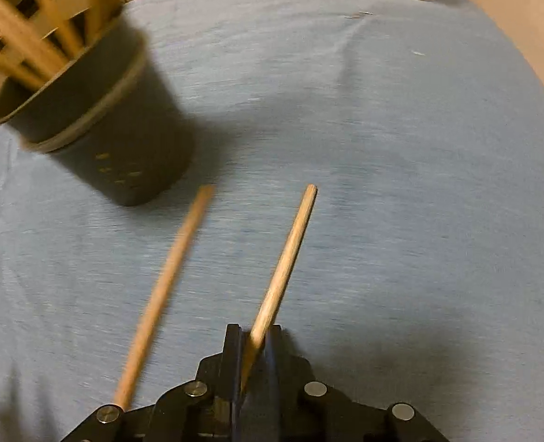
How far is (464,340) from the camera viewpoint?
10.7 centimetres

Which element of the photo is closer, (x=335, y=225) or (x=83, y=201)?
(x=335, y=225)

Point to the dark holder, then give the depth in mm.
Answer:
(107, 124), 96 mm

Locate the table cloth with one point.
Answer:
(395, 147)

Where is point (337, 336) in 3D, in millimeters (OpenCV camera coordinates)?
(30, 51, 118)

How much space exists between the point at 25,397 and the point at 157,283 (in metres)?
0.154

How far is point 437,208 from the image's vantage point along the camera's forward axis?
132mm

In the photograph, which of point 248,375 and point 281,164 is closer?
point 248,375

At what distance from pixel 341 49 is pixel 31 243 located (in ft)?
0.925

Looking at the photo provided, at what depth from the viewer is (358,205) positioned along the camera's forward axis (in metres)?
0.139

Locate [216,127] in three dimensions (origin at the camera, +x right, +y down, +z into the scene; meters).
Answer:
(-0.033, -0.059, 0.170)

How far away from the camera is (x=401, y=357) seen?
11.0cm

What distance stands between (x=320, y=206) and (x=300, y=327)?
0.060 metres

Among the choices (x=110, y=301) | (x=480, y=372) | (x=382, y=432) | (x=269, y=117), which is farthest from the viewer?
(x=269, y=117)

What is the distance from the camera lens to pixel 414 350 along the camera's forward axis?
4.32 inches

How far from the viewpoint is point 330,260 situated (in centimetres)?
13.1

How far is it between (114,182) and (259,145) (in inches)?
3.21

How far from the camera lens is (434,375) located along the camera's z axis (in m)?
0.103

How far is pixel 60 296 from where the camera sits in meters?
0.145
